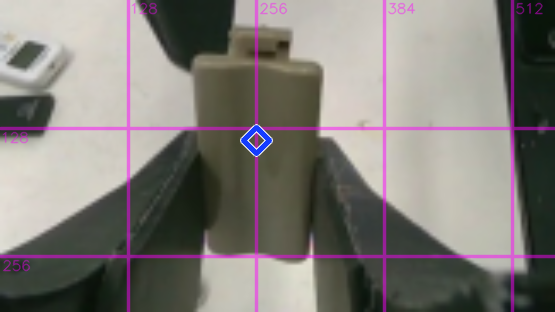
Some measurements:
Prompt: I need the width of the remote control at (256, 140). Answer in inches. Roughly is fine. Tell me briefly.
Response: The remote control at (256, 140): about 1 inch.

